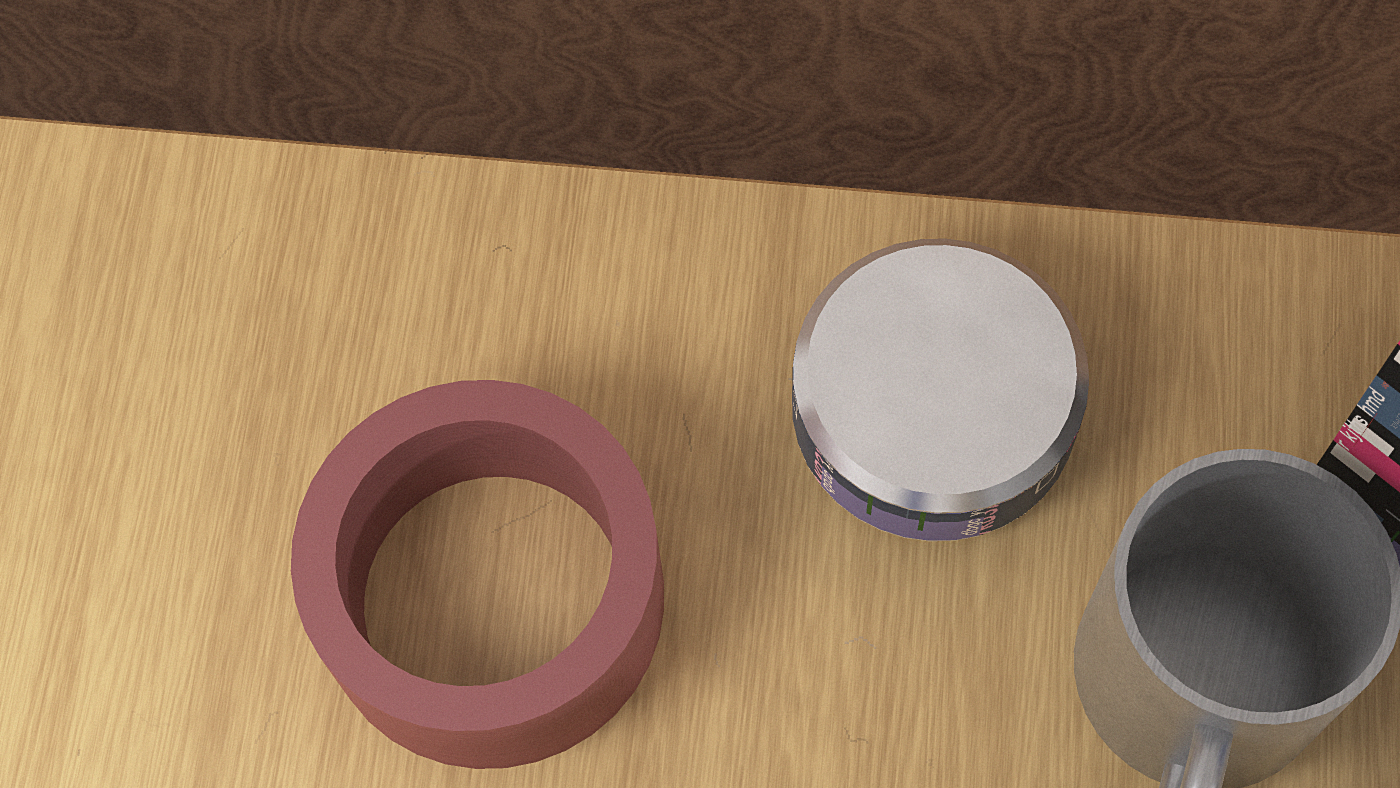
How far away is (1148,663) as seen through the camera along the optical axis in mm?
572

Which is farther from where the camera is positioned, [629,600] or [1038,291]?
[1038,291]

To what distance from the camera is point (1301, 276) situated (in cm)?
70.0

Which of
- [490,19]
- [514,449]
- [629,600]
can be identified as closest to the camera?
[629,600]

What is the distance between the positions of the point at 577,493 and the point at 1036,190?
1.762 feet

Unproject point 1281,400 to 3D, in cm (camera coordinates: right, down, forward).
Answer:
(17.4, 0.2, 68.6)

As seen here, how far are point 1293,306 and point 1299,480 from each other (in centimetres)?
11.5

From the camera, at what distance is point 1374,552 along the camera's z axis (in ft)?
1.927

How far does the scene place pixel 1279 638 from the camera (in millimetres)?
655

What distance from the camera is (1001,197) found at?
115.9cm

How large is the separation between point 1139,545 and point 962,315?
0.083 metres

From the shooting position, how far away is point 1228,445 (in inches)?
26.81

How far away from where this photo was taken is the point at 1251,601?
65.9cm

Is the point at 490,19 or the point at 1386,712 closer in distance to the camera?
the point at 1386,712

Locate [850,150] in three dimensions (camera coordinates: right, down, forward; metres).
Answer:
(0.074, -0.120, 1.129)

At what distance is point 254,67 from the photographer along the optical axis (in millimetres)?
1116

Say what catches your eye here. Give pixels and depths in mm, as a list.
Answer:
- can (938, 389): 652 mm

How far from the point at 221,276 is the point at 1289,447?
1.081ft
